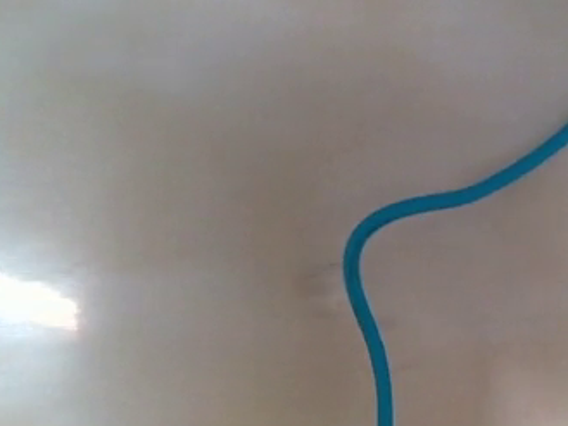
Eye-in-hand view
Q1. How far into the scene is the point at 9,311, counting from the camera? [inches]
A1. 3.3 inches

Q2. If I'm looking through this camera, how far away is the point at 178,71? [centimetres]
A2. 7.7 centimetres

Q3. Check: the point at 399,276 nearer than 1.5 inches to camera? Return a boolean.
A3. false

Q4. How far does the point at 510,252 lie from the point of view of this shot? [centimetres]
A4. 8.2 centimetres

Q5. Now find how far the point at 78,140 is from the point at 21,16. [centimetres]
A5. 1.3 centimetres

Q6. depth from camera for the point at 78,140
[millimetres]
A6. 79 millimetres

